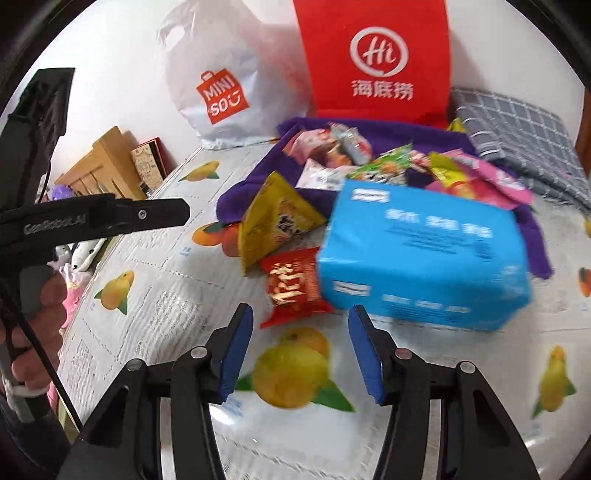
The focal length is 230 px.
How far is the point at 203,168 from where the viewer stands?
363 mm

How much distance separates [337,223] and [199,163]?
13.93 inches

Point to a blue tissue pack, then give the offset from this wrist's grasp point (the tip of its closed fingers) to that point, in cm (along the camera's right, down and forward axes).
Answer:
(425,255), offset (7.2, -3.4, -1.1)

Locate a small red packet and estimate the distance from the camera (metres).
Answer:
(292,284), 0.166 metres

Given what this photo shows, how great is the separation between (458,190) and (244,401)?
246 millimetres

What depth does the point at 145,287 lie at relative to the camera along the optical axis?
21.5 cm

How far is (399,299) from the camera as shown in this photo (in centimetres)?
13.4

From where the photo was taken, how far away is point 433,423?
98 mm

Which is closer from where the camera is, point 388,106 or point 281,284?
point 281,284

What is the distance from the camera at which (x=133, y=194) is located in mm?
679

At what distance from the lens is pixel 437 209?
13.7 cm

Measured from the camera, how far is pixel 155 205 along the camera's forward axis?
11.3 centimetres

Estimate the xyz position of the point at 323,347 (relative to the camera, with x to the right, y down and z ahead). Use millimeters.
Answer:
(16, 69, 153)

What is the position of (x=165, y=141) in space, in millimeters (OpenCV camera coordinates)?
(-455, -368, 604)

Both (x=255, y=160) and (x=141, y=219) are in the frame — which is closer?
(x=141, y=219)

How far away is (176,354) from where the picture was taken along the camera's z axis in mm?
160

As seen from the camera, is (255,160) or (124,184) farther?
(124,184)

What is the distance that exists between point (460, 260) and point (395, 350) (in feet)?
0.249

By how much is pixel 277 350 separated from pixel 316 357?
0.097 ft
